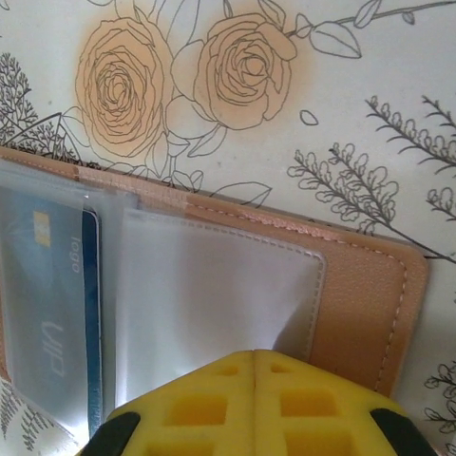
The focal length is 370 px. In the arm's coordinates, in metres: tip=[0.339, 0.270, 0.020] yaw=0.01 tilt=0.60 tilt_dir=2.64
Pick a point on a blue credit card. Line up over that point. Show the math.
Blue credit card: at (47, 237)
Where the gripper would land: (264, 360)
Gap right in the picture ≈ -0.085 m
Gap up in the picture ≈ 0.028 m
Picture right, in the arm's axes = (cos(yaw), sin(yaw)) = (cos(0.01), sin(0.01)) = (1.000, 0.010)
Picture up, in the arm's axes = (-sin(yaw), cos(yaw)) = (-0.010, 1.000)
Move = gap right × picture right + gap up × picture up = -0.085 × (1.000, 0.010) + 0.028 × (-0.010, 1.000) = (-0.085, 0.027) m
Target = tip + move = (0.339, 0.270) + (-0.085, 0.027) = (0.254, 0.297) m
Length of the move = √((-0.085)² + 0.027²) = 0.089 m
Lined up already (within 0.02 m)? 0.089 ≥ 0.02, so no
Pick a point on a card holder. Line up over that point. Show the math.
Card holder: at (207, 290)
Where the gripper would land: (264, 360)
Gap right in the picture ≈ -0.017 m
Gap up in the picture ≈ 0.017 m
Picture right, in the arm's axes = (cos(yaw), sin(yaw)) = (cos(0.01), sin(0.01)) = (1.000, 0.010)
Picture up, in the arm's axes = (-sin(yaw), cos(yaw)) = (-0.010, 1.000)
Move = gap right × picture right + gap up × picture up = -0.017 × (1.000, 0.010) + 0.017 × (-0.010, 1.000) = (-0.017, 0.017) m
Target = tip + move = (0.339, 0.270) + (-0.017, 0.017) = (0.322, 0.287) m
Length of the move = √((-0.017)² + 0.017²) = 0.024 m
Lined up already (within 0.02 m)? 0.024 ≥ 0.02, so no
